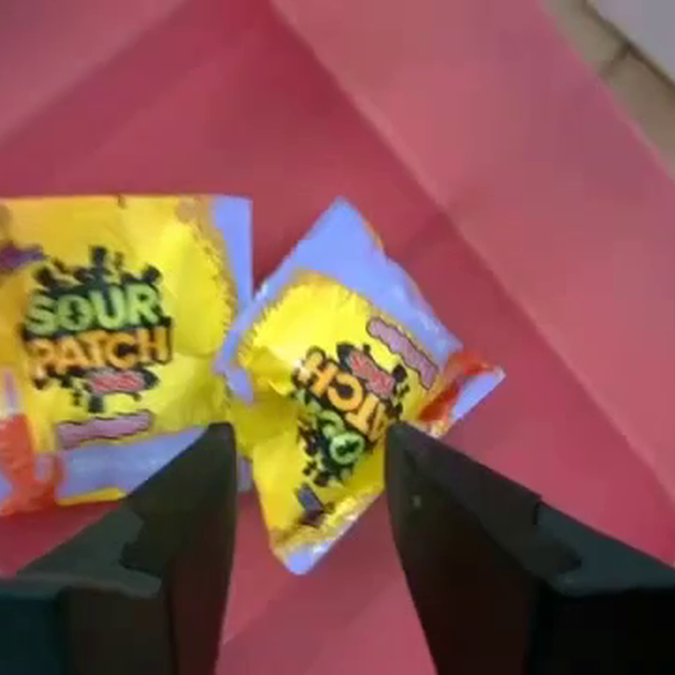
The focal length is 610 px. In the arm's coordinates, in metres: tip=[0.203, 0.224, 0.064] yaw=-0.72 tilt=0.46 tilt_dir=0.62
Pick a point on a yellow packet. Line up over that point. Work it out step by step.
Yellow packet: pixel (338, 405)
Going straight down, the gripper lands at: (277, 436)
Gap right in the image ≈ 0.015 m
Gap up in the image ≈ 0.008 m
Image right, in the arm's axes = (cos(yaw), sin(yaw)) = (cos(-0.72), sin(-0.72)) = (0.752, -0.659)
Image up, in the arm's axes = (-sin(yaw), cos(yaw)) = (0.659, 0.752)
Move = gap right × image right + gap up × image up = 0.015 × (0.752, -0.659) + 0.008 × (0.659, 0.752) = (0.017, -0.004) m
New position = tip + move = (0.203, 0.224) + (0.017, -0.004) = (0.220, 0.220) m
Distance to move = √(0.017² + (-0.004)²) = 0.017 m
Lined up to begin with (within 0.02 m)? 0.017 < 0.02, so yes
